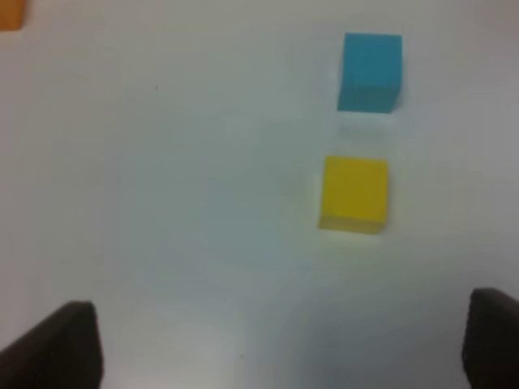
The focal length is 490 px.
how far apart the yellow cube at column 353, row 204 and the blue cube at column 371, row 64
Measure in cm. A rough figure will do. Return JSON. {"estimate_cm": 10}
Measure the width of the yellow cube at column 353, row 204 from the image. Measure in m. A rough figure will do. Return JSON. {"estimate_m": 0.04}
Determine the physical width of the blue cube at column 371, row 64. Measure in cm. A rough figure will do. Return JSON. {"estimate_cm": 4}
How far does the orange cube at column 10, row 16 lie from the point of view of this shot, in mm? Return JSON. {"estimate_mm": 391}
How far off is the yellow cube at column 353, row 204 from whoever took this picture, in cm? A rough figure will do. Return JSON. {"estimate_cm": 30}
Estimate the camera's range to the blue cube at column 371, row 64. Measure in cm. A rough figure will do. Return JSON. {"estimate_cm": 33}
